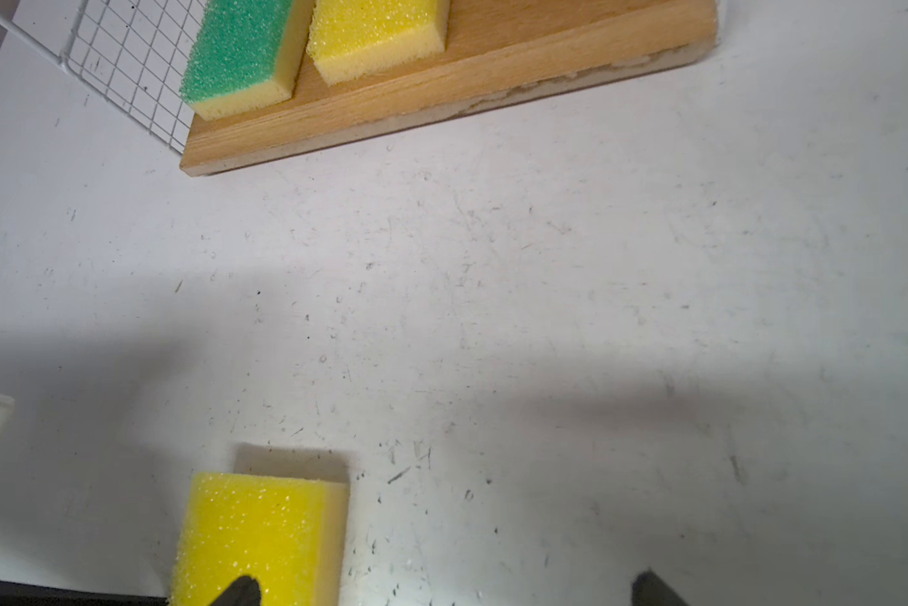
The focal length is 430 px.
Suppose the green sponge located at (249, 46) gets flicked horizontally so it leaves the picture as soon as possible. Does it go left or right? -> left
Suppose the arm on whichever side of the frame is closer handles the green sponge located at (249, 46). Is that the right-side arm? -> no
